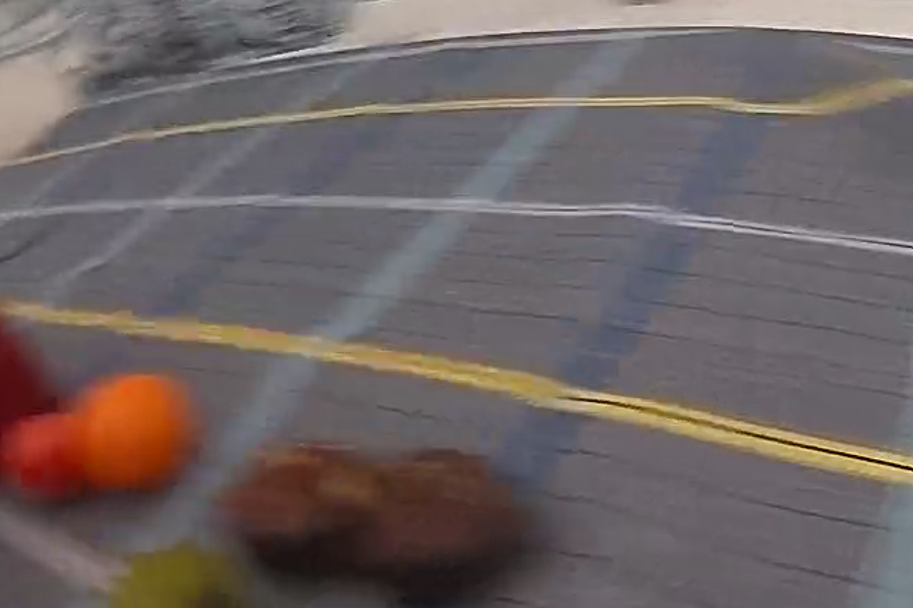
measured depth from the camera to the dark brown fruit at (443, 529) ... 197mm.
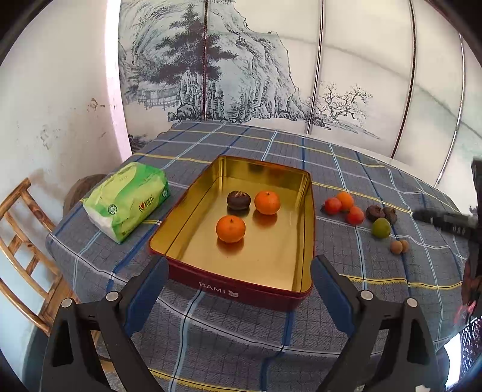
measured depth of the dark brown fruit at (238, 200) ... 291mm.
